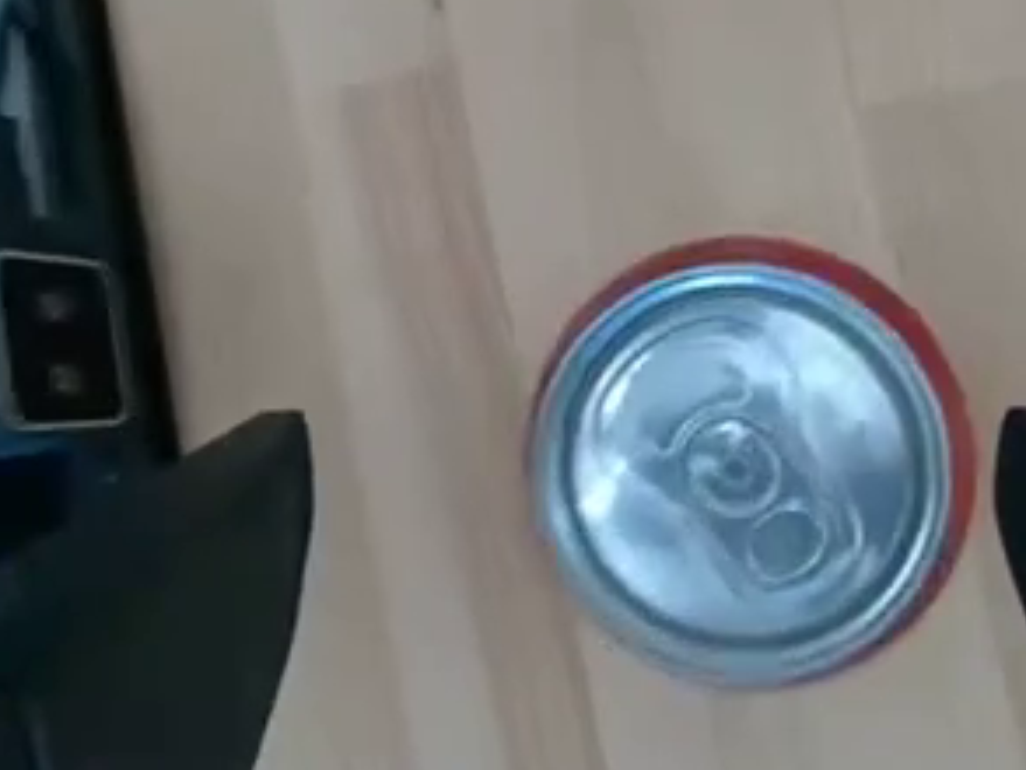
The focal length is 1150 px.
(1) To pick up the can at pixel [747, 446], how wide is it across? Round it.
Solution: 6 cm
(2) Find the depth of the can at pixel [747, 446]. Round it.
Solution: 15 cm
